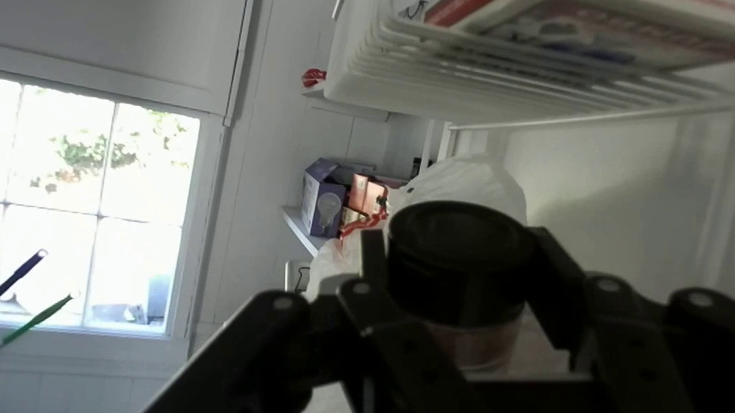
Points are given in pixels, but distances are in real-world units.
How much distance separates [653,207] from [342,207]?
0.979 metres

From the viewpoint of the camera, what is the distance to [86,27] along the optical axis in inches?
50.75

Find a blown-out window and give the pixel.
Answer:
(54, 202)

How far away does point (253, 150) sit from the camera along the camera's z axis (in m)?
1.455

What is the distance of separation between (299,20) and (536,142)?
1.265 meters

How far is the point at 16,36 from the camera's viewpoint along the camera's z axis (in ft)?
4.125

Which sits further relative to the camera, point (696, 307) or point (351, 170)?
point (351, 170)

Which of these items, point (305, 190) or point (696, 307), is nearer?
point (696, 307)

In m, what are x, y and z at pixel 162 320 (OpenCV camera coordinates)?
(-0.600, 0.334, 1.513)

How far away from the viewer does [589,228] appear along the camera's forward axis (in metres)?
0.232

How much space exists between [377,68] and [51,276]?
4.977ft

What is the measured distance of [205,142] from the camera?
141.7 centimetres

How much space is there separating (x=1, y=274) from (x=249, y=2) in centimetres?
99.1

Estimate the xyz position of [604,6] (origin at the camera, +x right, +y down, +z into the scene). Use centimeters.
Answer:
(4.9, -4.1, 10.6)

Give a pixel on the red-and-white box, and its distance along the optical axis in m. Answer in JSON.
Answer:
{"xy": [611, 3], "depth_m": 0.104}

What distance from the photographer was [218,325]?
152.4 centimetres

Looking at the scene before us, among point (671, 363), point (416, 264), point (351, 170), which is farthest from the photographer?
point (351, 170)

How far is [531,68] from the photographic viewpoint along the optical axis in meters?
0.165

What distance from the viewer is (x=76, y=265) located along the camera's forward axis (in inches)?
56.26
